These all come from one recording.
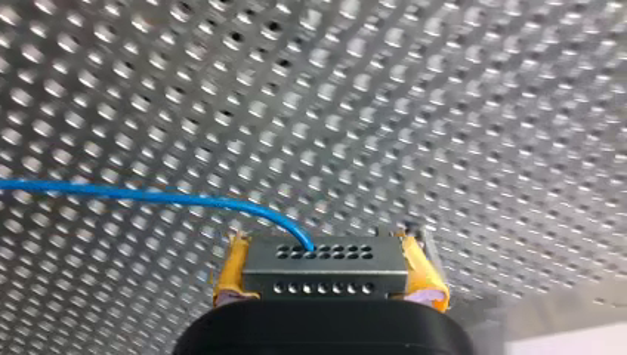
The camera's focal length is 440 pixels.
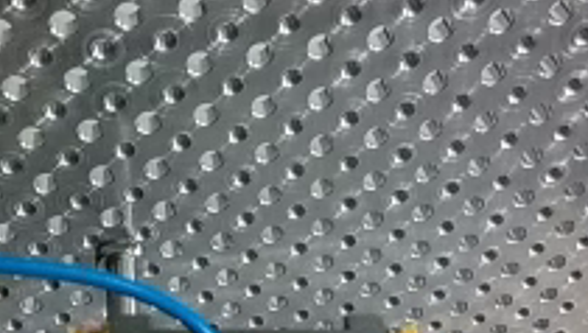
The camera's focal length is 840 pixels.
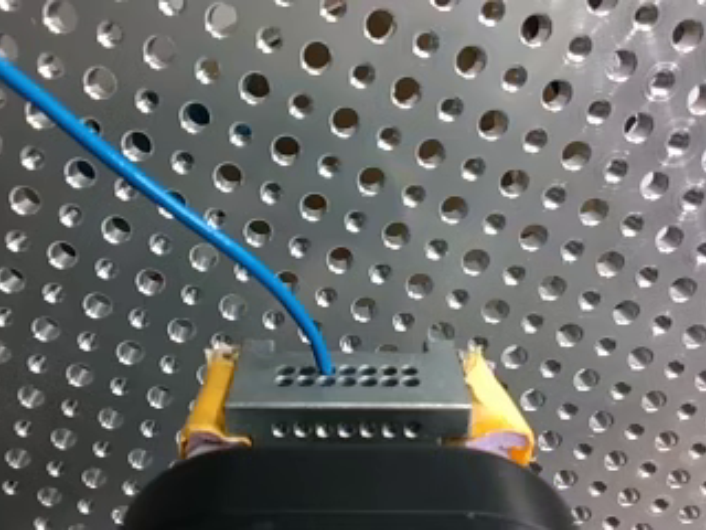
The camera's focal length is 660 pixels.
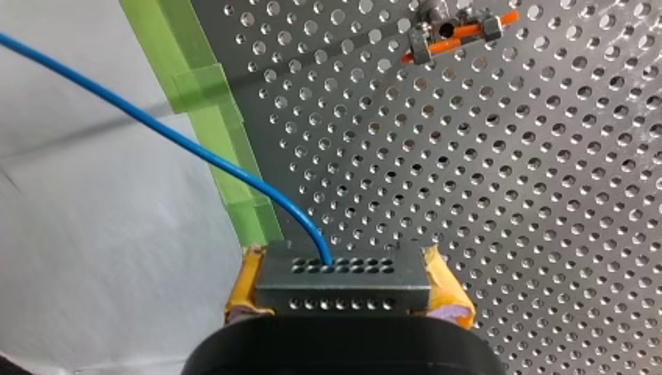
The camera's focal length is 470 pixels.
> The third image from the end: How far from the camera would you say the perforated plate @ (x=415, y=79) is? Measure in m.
0.298 metres.
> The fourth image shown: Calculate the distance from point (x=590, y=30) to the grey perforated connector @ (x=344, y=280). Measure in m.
0.280 metres.
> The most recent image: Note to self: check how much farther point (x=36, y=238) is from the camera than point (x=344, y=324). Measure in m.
0.362 metres.
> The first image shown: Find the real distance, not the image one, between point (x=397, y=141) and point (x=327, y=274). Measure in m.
0.172 metres.
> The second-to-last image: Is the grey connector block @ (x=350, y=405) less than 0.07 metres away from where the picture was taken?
No.
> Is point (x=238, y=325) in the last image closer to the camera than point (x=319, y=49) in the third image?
Yes.
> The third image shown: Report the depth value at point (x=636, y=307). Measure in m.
0.233 metres.
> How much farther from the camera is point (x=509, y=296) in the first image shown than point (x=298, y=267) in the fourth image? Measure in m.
0.243 metres.
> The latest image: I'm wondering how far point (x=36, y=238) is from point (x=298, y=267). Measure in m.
0.431 metres.
